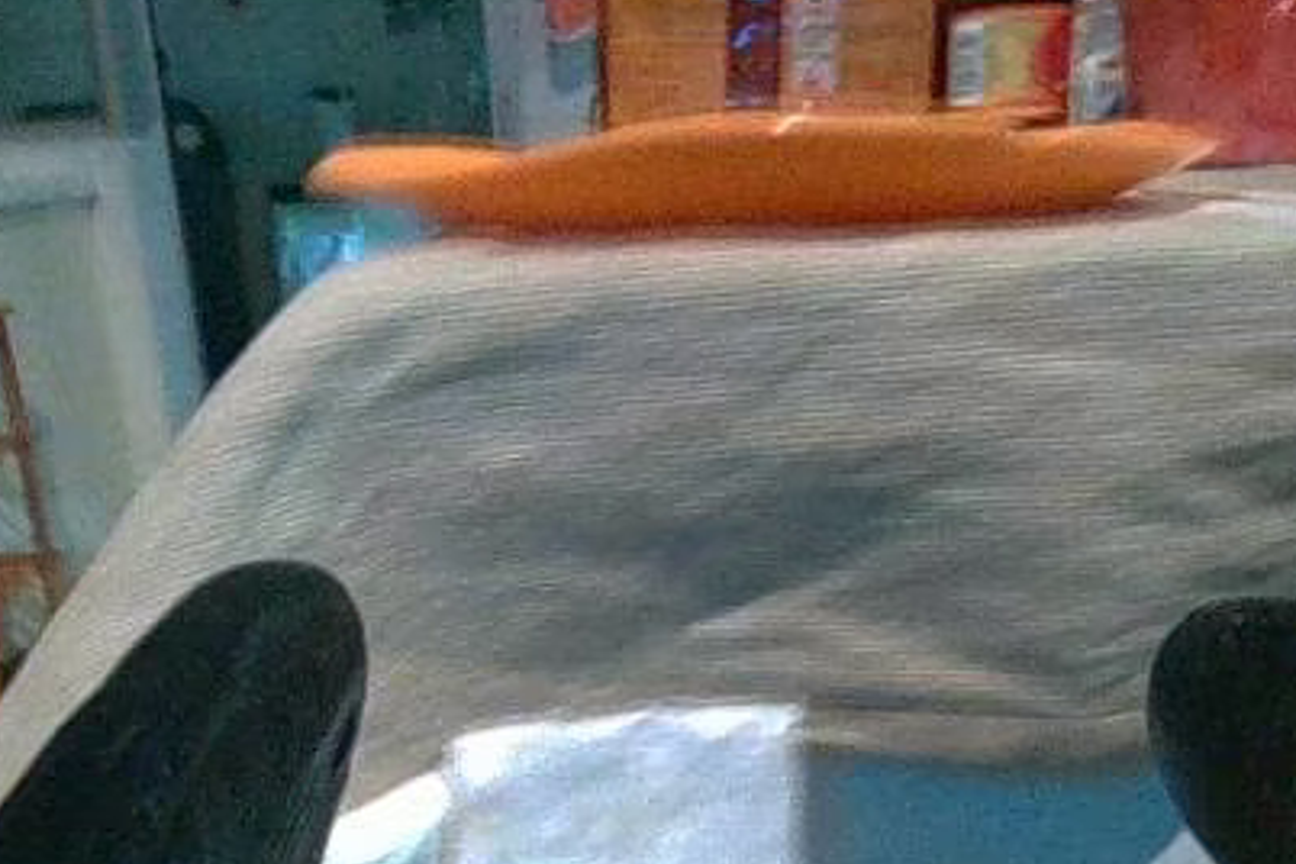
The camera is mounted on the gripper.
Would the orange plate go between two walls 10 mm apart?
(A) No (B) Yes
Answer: (A) No
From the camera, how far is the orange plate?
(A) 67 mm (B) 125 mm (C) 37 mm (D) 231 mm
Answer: (D) 231 mm
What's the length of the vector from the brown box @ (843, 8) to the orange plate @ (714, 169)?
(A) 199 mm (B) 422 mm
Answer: (B) 422 mm
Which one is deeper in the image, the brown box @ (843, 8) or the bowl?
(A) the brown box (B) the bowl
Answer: (A) the brown box
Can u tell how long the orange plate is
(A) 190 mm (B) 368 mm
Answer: (A) 190 mm
